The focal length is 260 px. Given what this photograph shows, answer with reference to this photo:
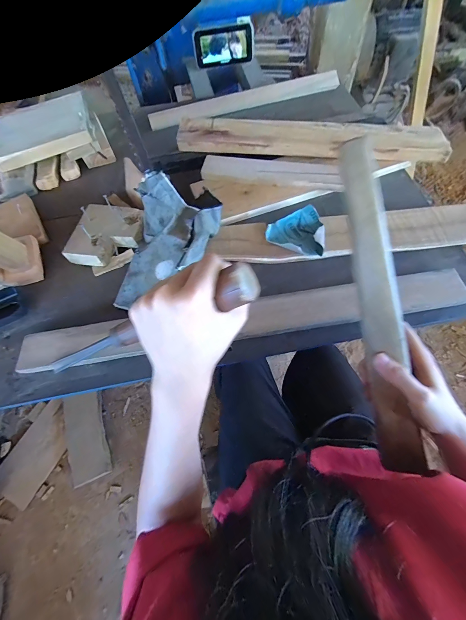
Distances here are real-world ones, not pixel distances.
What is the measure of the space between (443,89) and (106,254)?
2088mm

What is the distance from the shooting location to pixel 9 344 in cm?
37.1

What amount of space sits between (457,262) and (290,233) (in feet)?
0.808

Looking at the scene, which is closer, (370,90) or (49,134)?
(49,134)

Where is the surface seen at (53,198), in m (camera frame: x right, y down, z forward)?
(-0.346, -0.214, 0.508)

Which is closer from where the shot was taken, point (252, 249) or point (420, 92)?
point (252, 249)

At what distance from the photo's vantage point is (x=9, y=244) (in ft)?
1.220

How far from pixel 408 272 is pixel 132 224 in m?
0.413

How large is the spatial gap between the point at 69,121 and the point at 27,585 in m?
1.306

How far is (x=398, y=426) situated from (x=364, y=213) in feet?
0.765

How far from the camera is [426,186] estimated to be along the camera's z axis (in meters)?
1.546

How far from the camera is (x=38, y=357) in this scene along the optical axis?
1.137 ft

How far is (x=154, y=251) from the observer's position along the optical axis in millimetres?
379

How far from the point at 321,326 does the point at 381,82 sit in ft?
4.533

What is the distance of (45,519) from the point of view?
90.4cm

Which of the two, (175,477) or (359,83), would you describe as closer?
(175,477)

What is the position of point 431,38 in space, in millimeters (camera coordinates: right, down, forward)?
(640, -875, 851)

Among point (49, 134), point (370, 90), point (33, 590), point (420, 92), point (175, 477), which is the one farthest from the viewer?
point (370, 90)

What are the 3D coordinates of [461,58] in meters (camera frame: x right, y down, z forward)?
(1.220, -1.345, 1.410)

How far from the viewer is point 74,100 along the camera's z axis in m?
0.502

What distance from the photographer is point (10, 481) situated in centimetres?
92.8

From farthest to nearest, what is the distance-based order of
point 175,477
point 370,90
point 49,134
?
1. point 370,90
2. point 49,134
3. point 175,477

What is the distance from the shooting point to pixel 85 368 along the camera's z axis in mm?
345
